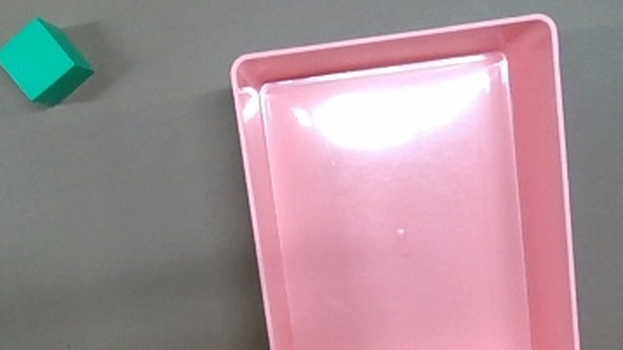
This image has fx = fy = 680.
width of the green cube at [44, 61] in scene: 2.3 in.
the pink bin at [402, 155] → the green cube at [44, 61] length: 12.3 in.
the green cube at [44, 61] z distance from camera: 21.6 in.
